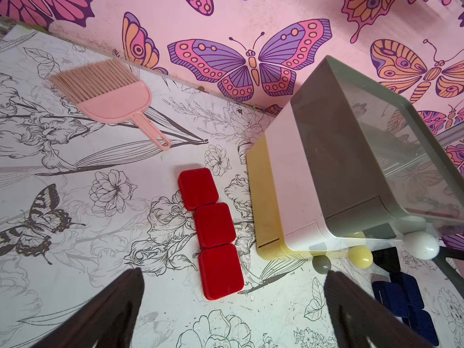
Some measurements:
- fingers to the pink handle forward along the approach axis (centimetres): 27
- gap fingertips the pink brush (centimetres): 36
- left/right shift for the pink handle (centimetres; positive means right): -15
